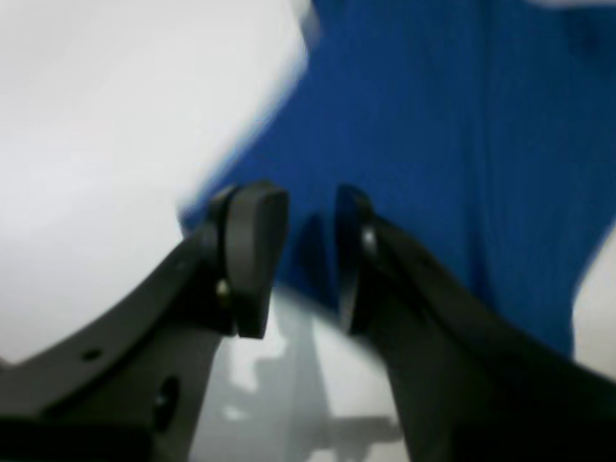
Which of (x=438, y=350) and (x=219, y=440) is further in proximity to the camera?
(x=219, y=440)

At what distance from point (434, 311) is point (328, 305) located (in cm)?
12.5

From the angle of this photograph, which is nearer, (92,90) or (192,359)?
(192,359)

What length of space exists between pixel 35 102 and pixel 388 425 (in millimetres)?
236

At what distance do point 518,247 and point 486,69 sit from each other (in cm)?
10.4

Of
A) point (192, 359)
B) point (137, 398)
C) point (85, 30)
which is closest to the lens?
point (137, 398)

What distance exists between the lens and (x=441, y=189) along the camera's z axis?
0.194m

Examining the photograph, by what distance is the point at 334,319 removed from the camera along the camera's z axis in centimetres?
18.6

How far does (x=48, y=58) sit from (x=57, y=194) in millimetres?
64

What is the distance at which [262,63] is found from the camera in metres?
0.184

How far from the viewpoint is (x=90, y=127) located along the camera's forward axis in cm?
17.1

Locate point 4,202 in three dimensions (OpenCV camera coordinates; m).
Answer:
(-0.138, -0.013, 0.165)

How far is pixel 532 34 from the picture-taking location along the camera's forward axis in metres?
0.204

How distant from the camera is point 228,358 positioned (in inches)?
7.02

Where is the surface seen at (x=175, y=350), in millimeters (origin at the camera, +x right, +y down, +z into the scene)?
(-26, 24, 71)

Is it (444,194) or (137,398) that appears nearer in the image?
(137,398)

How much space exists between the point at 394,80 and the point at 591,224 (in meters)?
0.148

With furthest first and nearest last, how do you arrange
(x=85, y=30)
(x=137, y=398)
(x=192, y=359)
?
1. (x=85, y=30)
2. (x=192, y=359)
3. (x=137, y=398)

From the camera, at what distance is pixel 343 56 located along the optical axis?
188 mm

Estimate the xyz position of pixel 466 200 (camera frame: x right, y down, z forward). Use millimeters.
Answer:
(89, -17, 195)

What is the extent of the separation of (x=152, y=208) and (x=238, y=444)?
0.410 ft

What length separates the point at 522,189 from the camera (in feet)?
0.658

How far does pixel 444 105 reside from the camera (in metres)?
0.195
